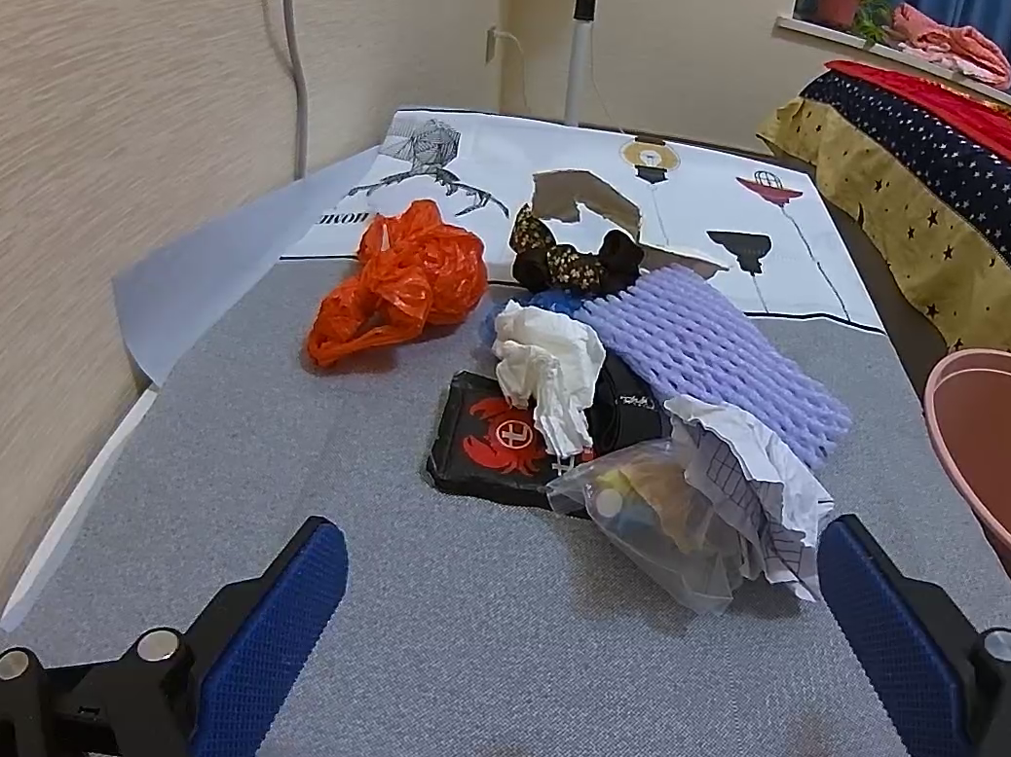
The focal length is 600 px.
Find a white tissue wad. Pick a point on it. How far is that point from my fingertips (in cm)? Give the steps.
Where the fingertips would meet: pixel (583, 510), depth ≈ 13.1 cm
White tissue wad: pixel (546, 361), depth ≈ 26.3 cm
Forward = object depth − fingertip depth = 26.3 − 13.1 = 13.2 cm
Right of the fingertips ≈ -1.6 cm
Down from the fingertips ≈ -3.1 cm
Straight-line distance = √(forward² + right² + down²) = √(13.2² + (-1.6)² + (-3.1)²) = 13.7 cm
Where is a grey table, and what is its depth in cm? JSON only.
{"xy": [408, 652], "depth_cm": 19.0}
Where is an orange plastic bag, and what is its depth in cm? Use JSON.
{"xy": [400, 281], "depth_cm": 30.0}
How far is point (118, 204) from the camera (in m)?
0.241
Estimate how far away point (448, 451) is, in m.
0.263
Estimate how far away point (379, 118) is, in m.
0.650
